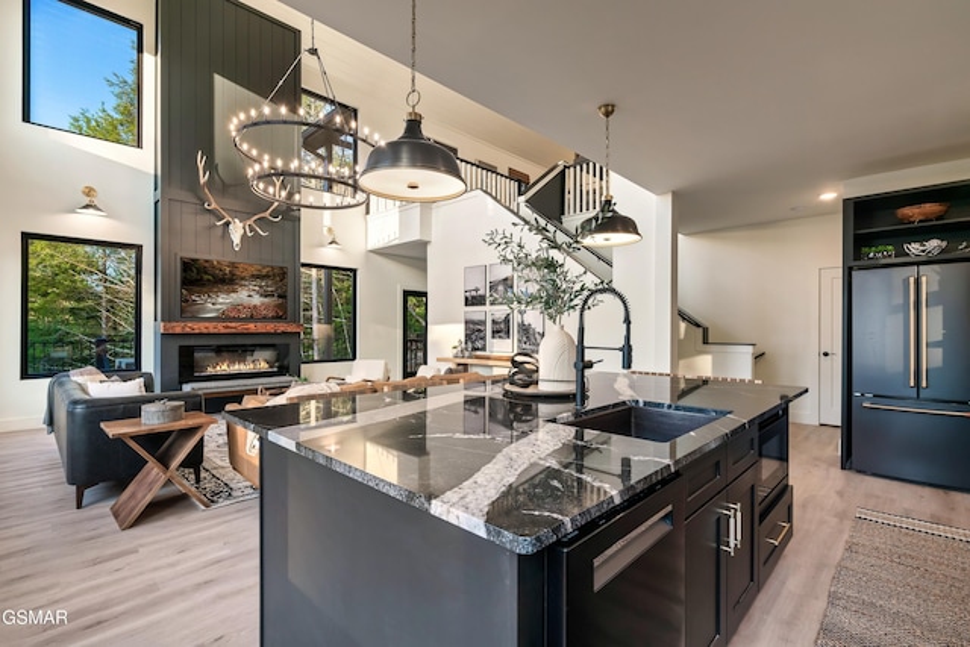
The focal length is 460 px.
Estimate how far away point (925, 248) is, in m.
3.76
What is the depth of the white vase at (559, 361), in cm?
216.6
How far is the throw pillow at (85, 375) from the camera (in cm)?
455.7
